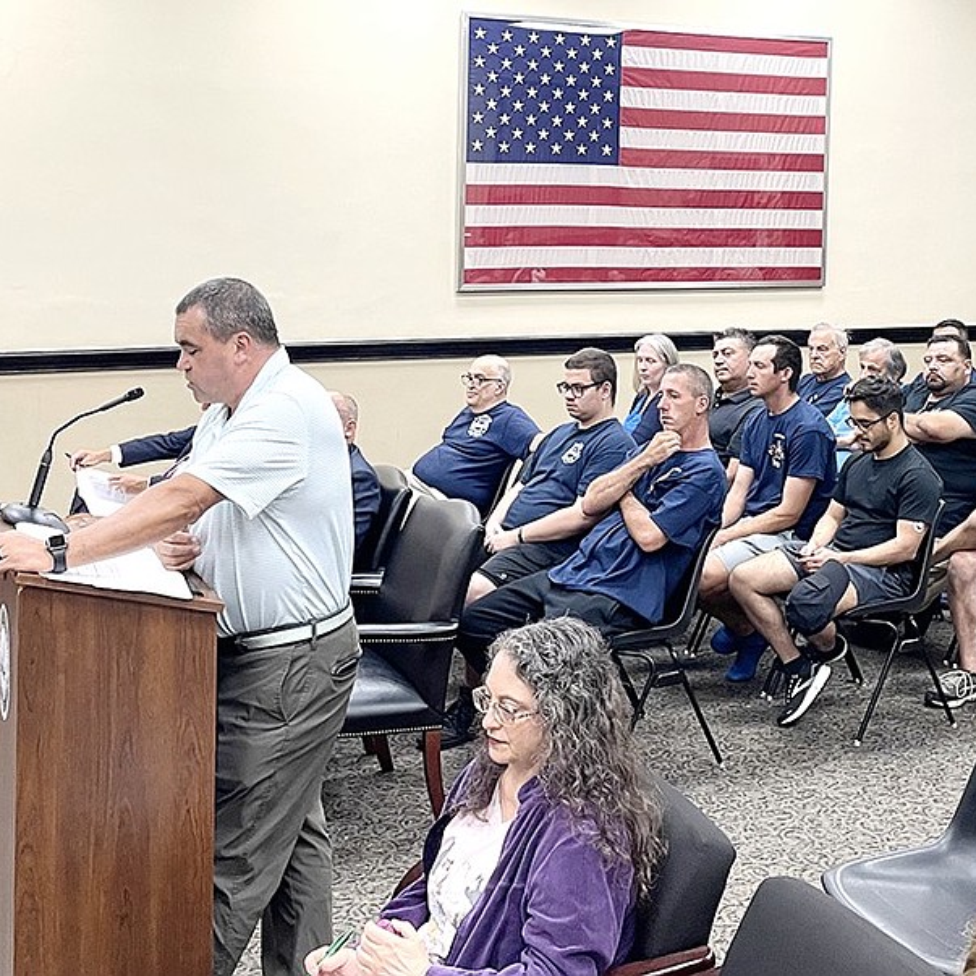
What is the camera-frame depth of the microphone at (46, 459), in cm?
342.7
